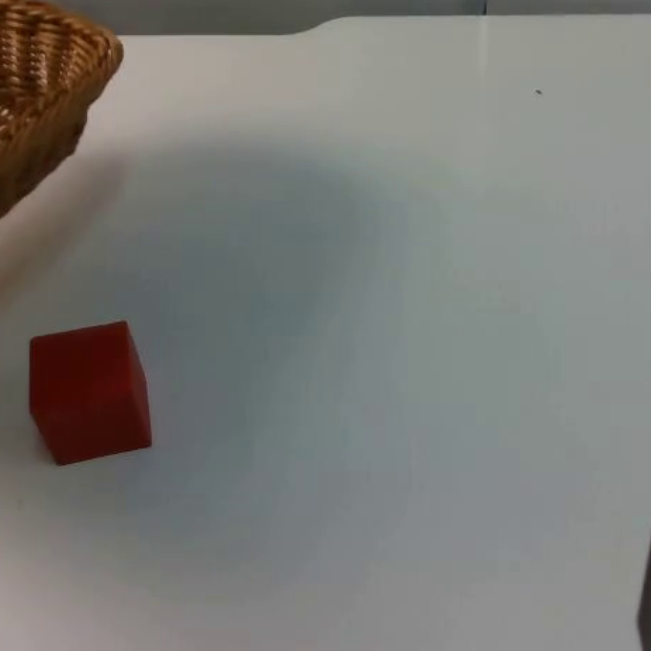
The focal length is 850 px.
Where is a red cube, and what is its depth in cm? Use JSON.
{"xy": [86, 376], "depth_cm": 42.5}
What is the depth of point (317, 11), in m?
0.768
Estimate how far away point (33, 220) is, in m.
0.574
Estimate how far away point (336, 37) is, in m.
0.725
